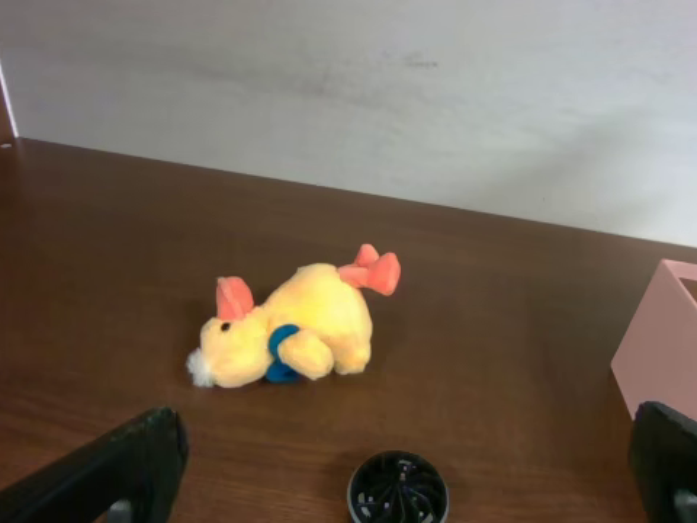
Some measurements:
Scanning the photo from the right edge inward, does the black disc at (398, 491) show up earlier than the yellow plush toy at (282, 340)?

Yes.

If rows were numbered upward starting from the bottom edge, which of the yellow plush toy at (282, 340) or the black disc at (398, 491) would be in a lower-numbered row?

The black disc.

